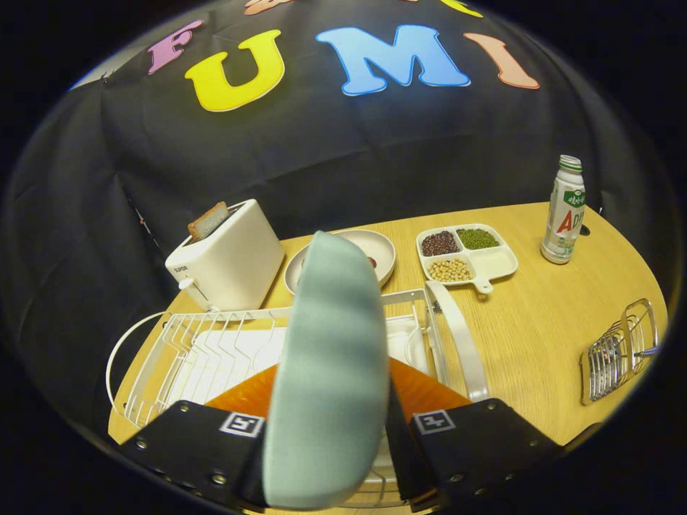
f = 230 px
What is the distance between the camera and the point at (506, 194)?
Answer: 561 millimetres
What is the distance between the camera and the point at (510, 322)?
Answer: 219 millimetres
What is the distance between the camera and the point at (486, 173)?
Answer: 538 millimetres
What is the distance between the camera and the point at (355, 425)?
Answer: 66 millimetres
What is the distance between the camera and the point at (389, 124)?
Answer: 500 millimetres
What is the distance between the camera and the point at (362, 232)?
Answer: 459 millimetres
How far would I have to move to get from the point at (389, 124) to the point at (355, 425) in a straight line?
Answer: 646 millimetres
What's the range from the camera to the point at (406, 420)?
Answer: 68 millimetres
